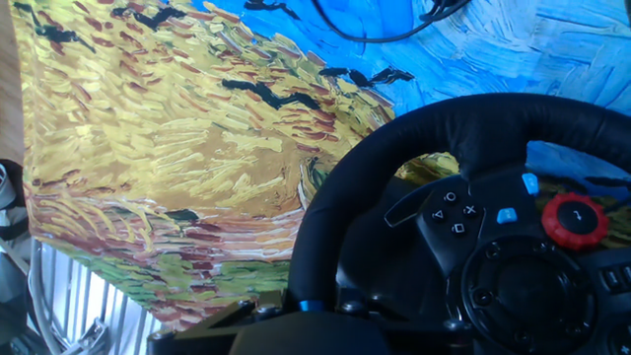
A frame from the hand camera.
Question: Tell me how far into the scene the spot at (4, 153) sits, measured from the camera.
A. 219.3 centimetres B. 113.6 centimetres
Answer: A.

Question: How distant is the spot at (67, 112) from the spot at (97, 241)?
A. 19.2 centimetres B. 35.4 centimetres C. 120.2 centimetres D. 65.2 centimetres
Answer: A.

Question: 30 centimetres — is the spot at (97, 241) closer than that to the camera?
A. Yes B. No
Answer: B.

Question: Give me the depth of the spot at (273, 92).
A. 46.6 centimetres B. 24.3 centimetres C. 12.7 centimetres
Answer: A.

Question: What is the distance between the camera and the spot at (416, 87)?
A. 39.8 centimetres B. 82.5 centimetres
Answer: A.

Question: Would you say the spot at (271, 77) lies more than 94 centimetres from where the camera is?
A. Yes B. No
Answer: B.

